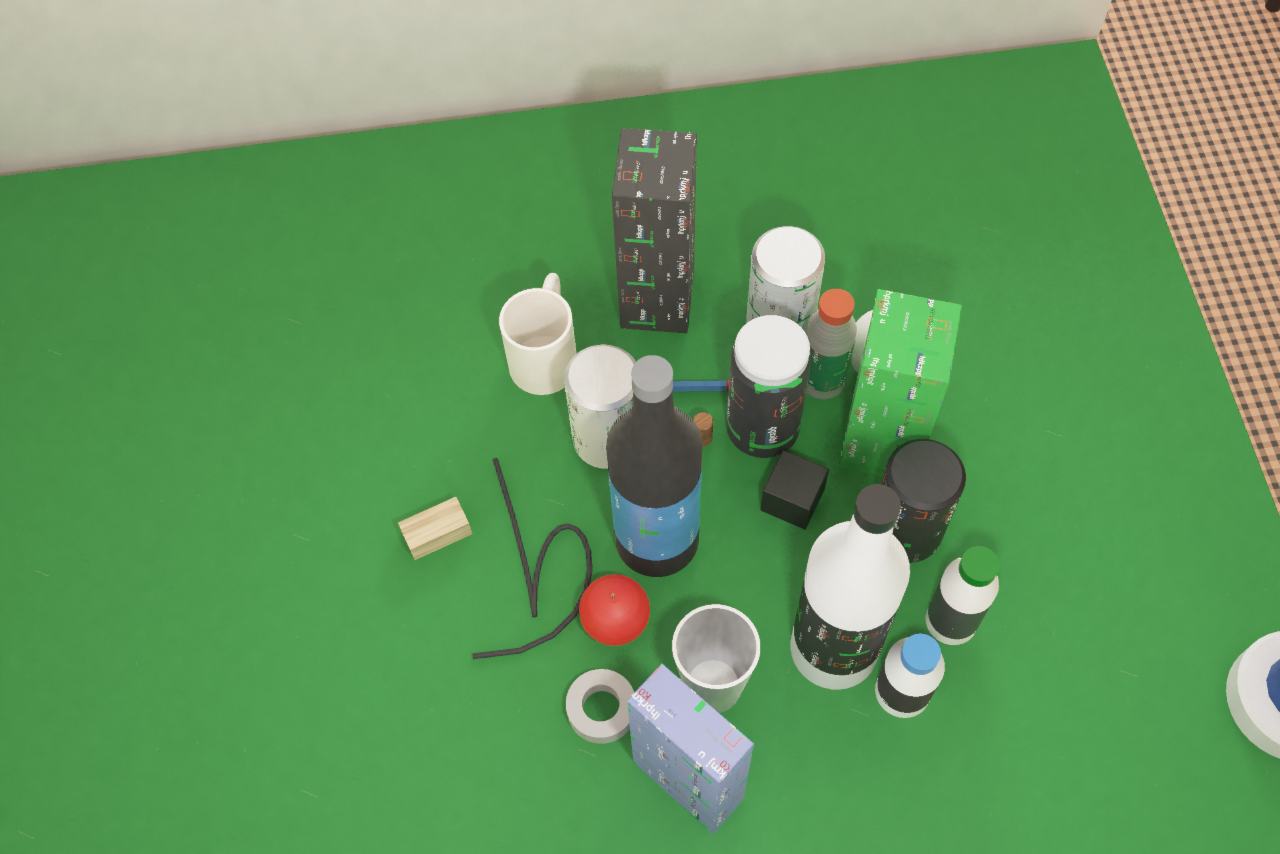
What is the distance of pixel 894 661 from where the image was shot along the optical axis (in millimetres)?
1131

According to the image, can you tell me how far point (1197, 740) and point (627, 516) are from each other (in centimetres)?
51.3

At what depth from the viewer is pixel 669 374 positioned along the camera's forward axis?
39.64 inches

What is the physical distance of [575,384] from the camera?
121.0 centimetres

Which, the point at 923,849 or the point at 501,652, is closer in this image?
the point at 923,849

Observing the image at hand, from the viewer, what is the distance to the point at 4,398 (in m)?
1.357

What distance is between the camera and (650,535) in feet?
3.850

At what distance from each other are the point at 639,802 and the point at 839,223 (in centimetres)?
61.5

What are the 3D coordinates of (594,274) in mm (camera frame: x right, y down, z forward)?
(-45, -152, 1408)

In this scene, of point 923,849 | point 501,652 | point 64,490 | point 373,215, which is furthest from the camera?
point 373,215

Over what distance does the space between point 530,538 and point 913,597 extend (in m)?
0.346

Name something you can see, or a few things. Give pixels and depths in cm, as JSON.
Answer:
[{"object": "bottle", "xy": [655, 475], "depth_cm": 108.3}, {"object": "box", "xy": [655, 228], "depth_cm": 122.3}]

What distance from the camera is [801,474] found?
125.1 centimetres

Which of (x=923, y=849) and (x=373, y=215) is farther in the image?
(x=373, y=215)

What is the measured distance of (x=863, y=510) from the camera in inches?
37.59

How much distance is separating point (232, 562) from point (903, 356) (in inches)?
24.53

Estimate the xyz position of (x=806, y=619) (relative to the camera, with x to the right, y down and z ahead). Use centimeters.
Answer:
(13.2, 15.2, 111.4)

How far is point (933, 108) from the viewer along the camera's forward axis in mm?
1495
